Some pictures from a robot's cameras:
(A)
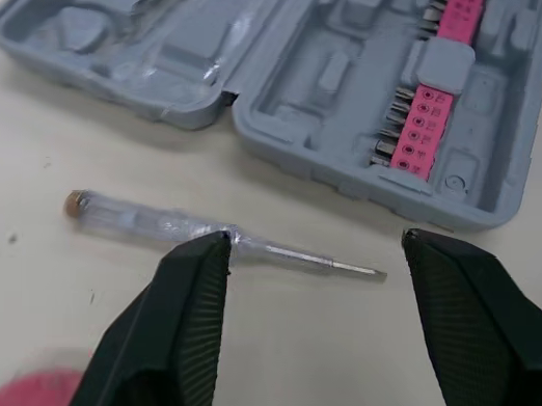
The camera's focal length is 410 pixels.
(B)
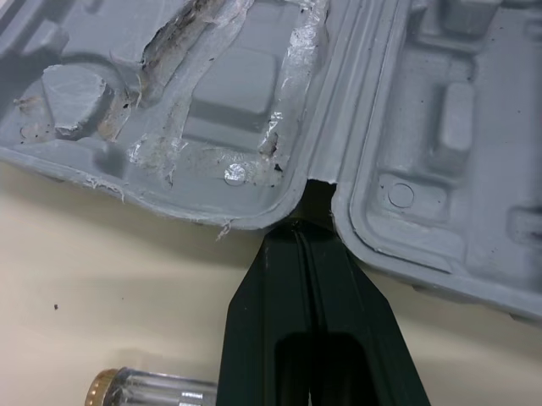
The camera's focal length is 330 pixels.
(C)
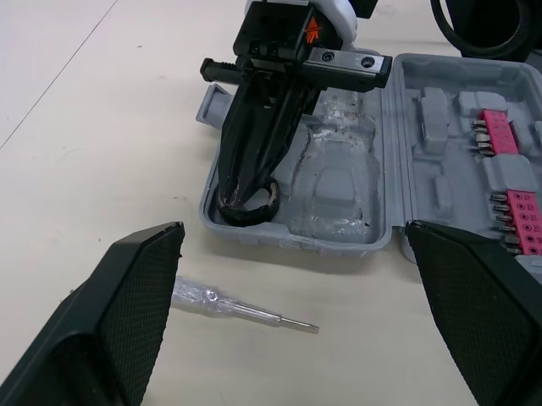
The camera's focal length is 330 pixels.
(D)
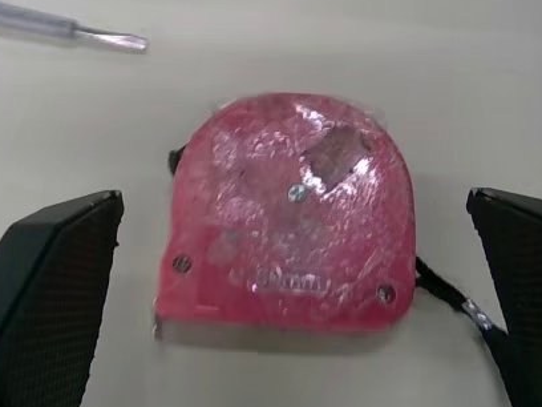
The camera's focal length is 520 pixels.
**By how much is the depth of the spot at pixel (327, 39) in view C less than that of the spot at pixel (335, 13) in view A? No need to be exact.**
0.04 m

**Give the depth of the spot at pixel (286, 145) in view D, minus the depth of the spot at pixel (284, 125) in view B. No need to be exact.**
0.03 m

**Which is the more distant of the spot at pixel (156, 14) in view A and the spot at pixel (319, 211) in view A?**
the spot at pixel (156, 14) in view A

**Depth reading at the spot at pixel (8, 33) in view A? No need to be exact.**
0.20 m

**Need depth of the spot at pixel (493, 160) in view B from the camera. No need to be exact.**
0.10 m

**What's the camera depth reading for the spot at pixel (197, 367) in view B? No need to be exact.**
0.09 m

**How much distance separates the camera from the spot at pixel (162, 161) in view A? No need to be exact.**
0.18 m

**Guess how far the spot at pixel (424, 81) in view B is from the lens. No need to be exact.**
0.11 m

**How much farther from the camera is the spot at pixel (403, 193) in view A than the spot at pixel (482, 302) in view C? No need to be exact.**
0.09 m

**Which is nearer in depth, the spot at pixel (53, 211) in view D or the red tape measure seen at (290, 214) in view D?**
the spot at pixel (53, 211) in view D

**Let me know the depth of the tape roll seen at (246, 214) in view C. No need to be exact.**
0.20 m

